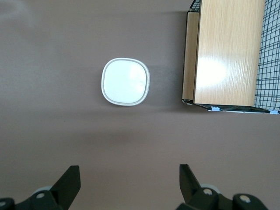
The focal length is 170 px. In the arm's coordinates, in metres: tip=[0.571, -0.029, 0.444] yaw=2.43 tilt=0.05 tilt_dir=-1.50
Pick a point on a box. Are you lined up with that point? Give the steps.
Box: pixel (225, 52)
Spot straight below the gripper: (144, 108)
Gap right in the picture ≈ 0.211 m
Gap up in the picture ≈ 0.156 m
Picture right, in the arm's axes = (cos(yaw), sin(yaw)) = (cos(2.43), sin(2.43)) = (-0.757, 0.653)
Picture up, in the arm's axes = (-sin(yaw), cos(yaw)) = (-0.653, -0.757)
Move = gap right × picture right + gap up × picture up = 0.211 × (-0.757, 0.653) + 0.156 × (-0.653, -0.757) = (-0.262, 0.020) m
New position = tip + move = (0.571, -0.029) + (-0.262, 0.020) = (0.309, -0.009) m
Length of the move = √((-0.262)² + 0.020²) = 0.263 m
Lined up (within 0.02 m)? 0.263 ≥ 0.02, so no
